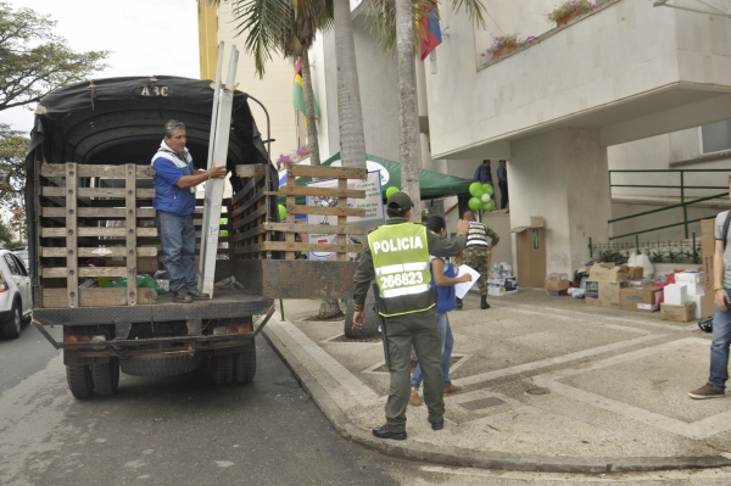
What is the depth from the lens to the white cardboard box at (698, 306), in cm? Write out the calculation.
Opposite edges: (695, 294), (699, 319)
Actual size across the view ≈ 34.3 cm
Apparent size = sqrt((699 - 695)^2 + (319 - 294)^2) = 25 px
Focal length ≈ 590 px
Depth = focal length * actual size / apparent size = 590 * 34.3 / 25 = 809.5 cm
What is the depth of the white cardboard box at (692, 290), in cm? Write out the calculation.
Opposite edges: (677, 283), (703, 283)
Actual size across the view ≈ 36.0 cm
Apparent size = 703 - 677 = 26 px
Depth = focal length * actual size / apparent size = 590 * 36.0 / 26 = 816.9 cm
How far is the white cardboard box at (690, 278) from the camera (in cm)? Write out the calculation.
Opposite edges: (674, 278), (703, 276)
Actual size across the view ≈ 39.4 cm
Apparent size = sqrt((703 - 674)^2 + (278 - 276)^2) = 29 px
Depth = focal length * actual size / apparent size = 590 * 39.4 / 29 = 801.6 cm
